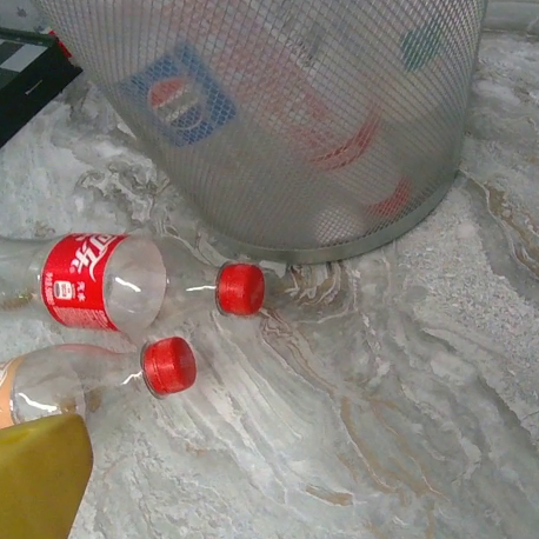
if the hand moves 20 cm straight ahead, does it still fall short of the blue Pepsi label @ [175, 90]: no
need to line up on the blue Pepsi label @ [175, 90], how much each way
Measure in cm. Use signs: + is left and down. (+5.8, -5.5)
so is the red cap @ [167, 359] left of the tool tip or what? yes
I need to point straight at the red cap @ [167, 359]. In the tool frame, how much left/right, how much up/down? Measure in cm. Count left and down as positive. (+7.7, +7.9)
